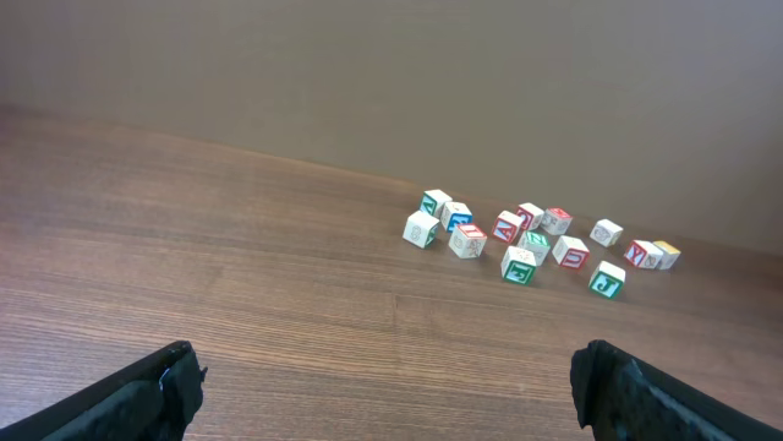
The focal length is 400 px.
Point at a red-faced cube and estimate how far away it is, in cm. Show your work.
Pixel: (571, 252)
Endpoints: (563, 266), (577, 239)
Apparent size = √((577 - 563)² + (266 - 239)²) = 30 px
Real size ≈ 4.1 cm
Distance from the camera = focal length · real size / apparent size = 400 · 4.1 / 30 = 54.7 cm
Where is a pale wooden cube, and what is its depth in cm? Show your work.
Pixel: (420, 233)
Endpoints: (413, 242), (428, 214)
Apparent size = √((428 - 413)² + (242 - 214)²) = 32 px
Real size ≈ 3.8 cm
Distance from the camera = focal length · real size / apparent size = 400 · 3.8 / 32 = 47.5 cm
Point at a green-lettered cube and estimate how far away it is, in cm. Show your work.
Pixel: (607, 281)
Endpoints: (600, 294), (615, 265)
Apparent size = √((615 - 600)² + (294 - 265)²) = 33 px
Real size ≈ 3.9 cm
Distance from the camera = focal length · real size / apparent size = 400 · 3.9 / 33 = 47.3 cm
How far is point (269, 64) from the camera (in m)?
0.538
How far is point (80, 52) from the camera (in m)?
0.517
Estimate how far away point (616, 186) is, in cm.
66.6
